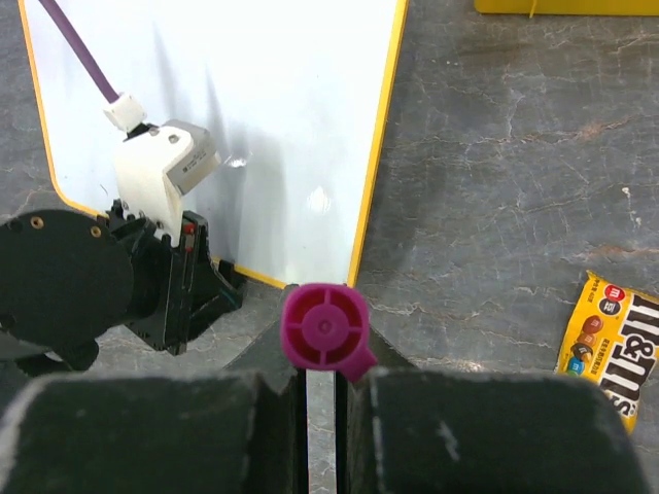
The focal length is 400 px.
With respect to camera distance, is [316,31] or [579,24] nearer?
[316,31]

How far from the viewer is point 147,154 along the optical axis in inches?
9.42

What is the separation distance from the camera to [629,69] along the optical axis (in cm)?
32.5

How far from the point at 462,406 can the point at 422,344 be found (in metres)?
0.30

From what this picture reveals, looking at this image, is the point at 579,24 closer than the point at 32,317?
No

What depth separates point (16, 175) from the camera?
0.49 m

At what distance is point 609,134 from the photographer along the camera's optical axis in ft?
1.05

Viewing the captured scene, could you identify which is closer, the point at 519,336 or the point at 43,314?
the point at 43,314

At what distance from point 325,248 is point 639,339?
0.22 m

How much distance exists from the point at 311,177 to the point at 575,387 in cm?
26.1

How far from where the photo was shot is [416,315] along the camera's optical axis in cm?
33.2

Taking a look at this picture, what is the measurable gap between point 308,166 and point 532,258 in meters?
0.19

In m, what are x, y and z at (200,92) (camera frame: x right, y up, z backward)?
(-0.096, 0.118, -0.303)

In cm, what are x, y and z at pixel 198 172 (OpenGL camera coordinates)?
(-8.3, 4.8, -25.8)

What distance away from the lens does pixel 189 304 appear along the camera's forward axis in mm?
284

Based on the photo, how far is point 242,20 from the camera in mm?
270

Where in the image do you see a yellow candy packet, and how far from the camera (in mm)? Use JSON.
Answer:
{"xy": [613, 344], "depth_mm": 275}

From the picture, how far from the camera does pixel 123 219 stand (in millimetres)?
269
